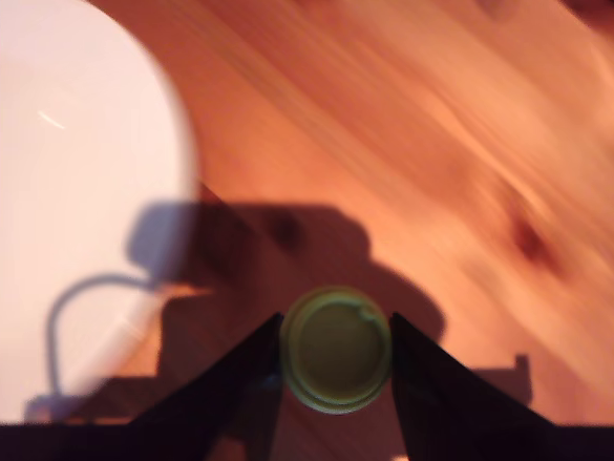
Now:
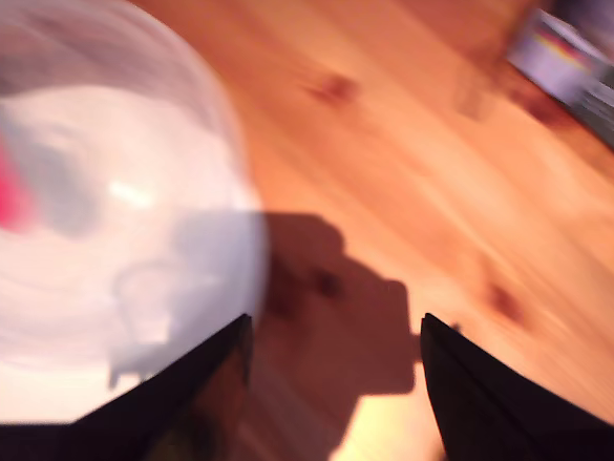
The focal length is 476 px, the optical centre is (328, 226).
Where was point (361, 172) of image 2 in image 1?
[335, 82]
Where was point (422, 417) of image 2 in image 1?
hidden
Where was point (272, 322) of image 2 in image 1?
[214, 289]
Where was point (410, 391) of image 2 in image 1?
hidden
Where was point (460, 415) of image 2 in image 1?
on the gripper
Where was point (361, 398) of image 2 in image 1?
hidden
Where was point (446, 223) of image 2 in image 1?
[454, 146]
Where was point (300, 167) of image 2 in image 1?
[250, 76]
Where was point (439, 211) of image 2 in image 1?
[443, 131]
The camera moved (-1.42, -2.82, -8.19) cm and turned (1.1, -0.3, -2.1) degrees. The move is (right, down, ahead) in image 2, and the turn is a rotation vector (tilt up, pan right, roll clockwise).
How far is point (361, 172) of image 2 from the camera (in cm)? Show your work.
Same point in image 1: (335, 82)
Lens distortion: small
Corrected for the turn = (335, 82) rotated by (-1.1, 0.3, 2.1) degrees = (343, 92)
Disparity in y = 92 − 172 = -80 px
Pixels from centre = 92 − 226 = -134 px
Depth = (focal length × move down − pixels from centre × move ahead) / disparity = (476 × (-2.82) − (-134) × (-8.19)) / (-80) = (-1342.32 − 1097.46) / (-80) = -2439.78 / (-80) = 30.5 cm
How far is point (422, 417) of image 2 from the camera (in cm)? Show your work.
Same point in image 1: hidden, so can't triangulate
Estimated depth ≈ 27.2 cm
